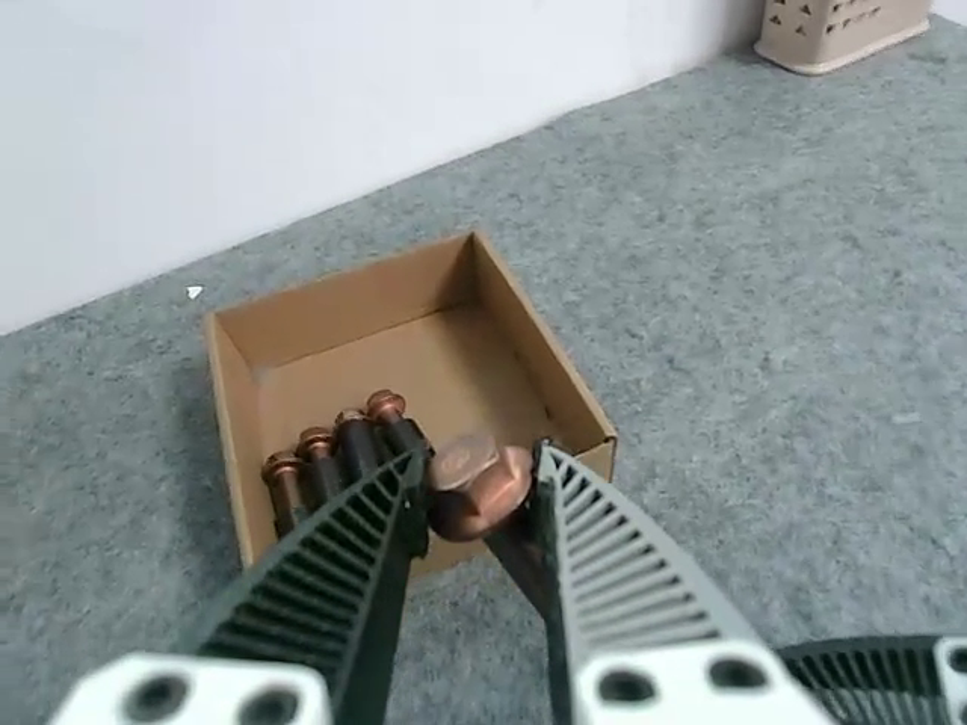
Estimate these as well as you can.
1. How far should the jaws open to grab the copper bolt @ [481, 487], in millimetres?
18mm
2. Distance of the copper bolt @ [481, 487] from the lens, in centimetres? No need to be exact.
12cm
